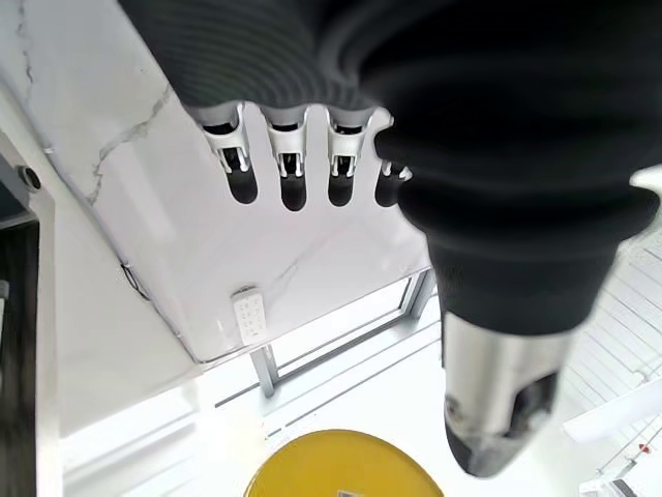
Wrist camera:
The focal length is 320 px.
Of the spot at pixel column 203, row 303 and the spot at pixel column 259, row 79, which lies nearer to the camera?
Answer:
the spot at pixel column 259, row 79
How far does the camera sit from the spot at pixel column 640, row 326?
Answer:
1760 mm
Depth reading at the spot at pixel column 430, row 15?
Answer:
46 mm
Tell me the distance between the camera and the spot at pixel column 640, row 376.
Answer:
1803 mm
